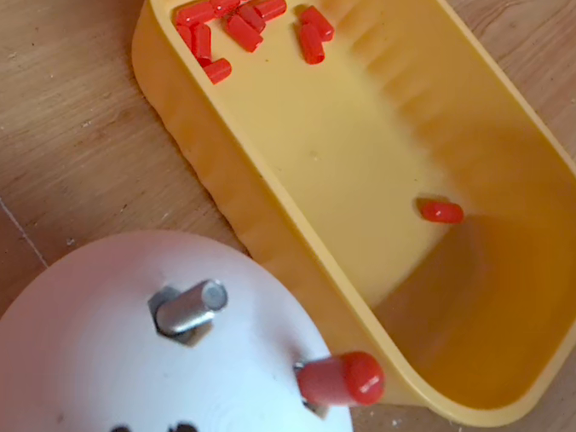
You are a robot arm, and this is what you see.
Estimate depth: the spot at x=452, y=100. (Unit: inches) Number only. 13.9
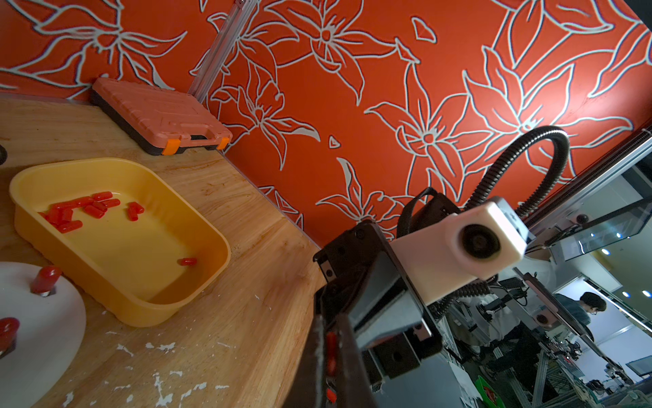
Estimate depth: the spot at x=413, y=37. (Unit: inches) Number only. 24.4
